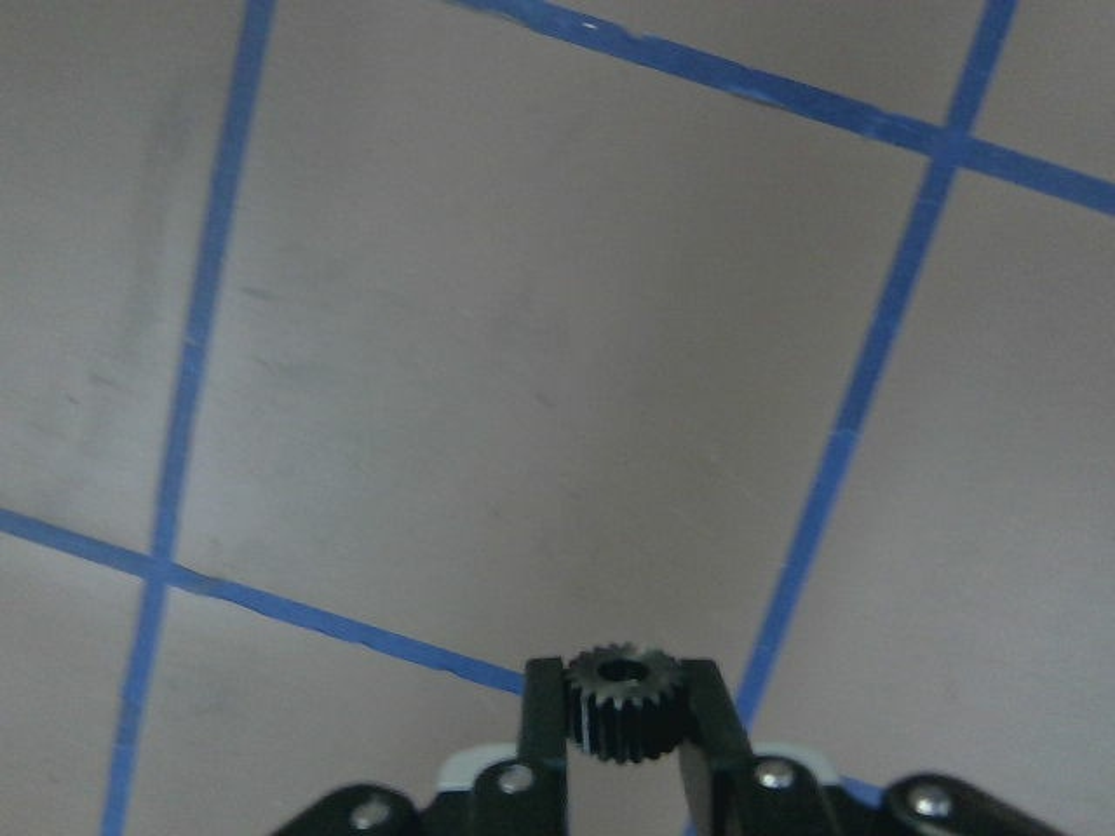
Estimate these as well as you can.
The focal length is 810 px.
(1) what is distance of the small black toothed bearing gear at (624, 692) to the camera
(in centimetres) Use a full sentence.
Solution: Along the camera's viewing axis, the small black toothed bearing gear at (624, 692) is 13.9 centimetres out.
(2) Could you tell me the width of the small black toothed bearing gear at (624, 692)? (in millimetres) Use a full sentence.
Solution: The width of the small black toothed bearing gear at (624, 692) is 20 millimetres.
